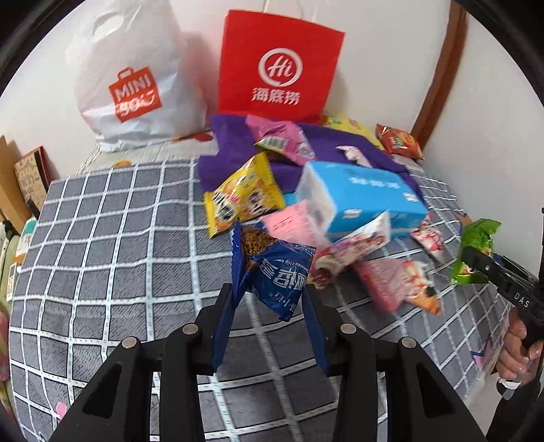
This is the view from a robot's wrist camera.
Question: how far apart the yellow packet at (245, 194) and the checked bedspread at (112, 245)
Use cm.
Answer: 15.1 cm

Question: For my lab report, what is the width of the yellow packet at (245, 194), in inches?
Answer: 2.0 in

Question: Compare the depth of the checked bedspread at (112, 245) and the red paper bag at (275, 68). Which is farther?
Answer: The red paper bag

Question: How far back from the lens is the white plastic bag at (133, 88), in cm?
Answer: 23.2 cm

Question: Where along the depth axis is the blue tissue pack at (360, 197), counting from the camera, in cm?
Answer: 19.5 cm

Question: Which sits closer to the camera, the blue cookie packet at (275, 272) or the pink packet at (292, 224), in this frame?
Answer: The blue cookie packet

